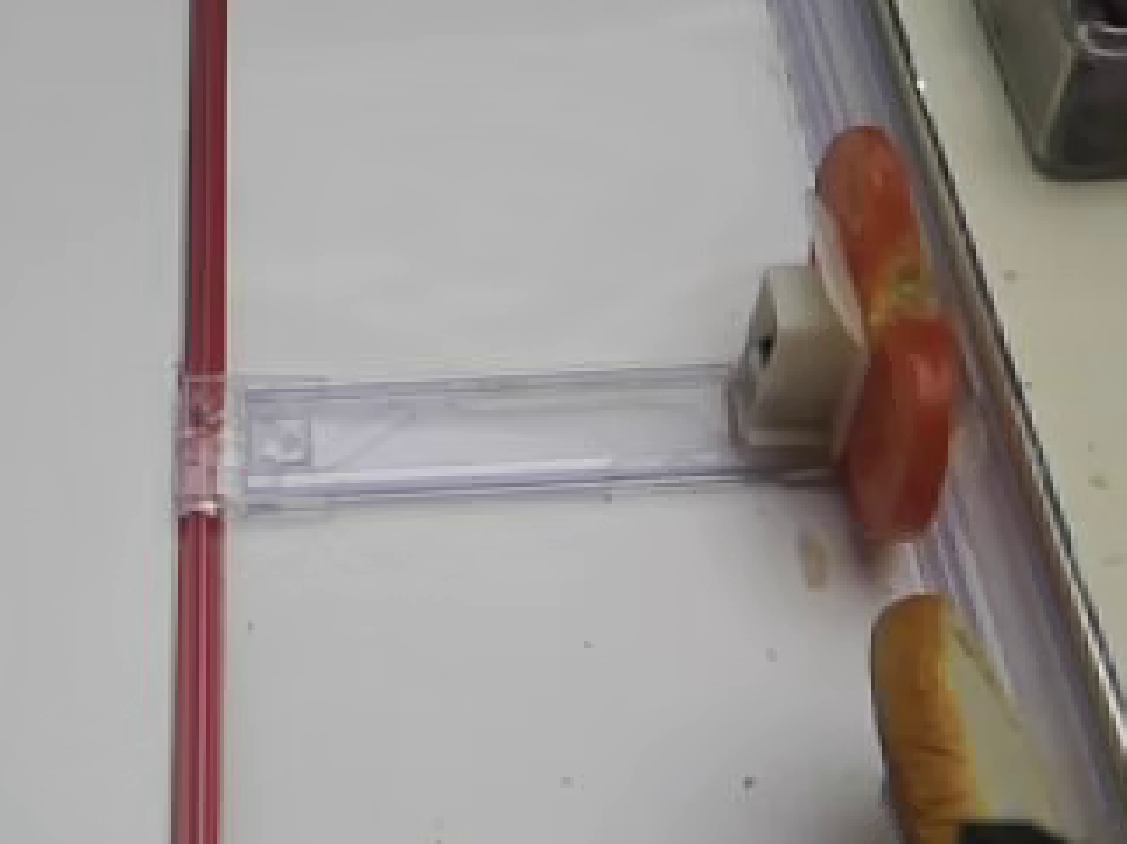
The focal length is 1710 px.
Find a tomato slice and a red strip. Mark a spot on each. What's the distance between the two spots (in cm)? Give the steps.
Tomato slice: at (908, 397), depth ≈ 34.1 cm
Red strip: at (201, 600), depth ≈ 38.6 cm
Difference across the image ≈ 15.0 cm
Depth difference = 38.6 − 34.1 = 4.5 cm
Distance = √(difference across the image² + depth difference²) = √(15.0² + 4.5²) = 15.7 cm
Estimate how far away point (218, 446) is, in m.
0.410
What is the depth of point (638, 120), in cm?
46.5
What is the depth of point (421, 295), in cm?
43.4
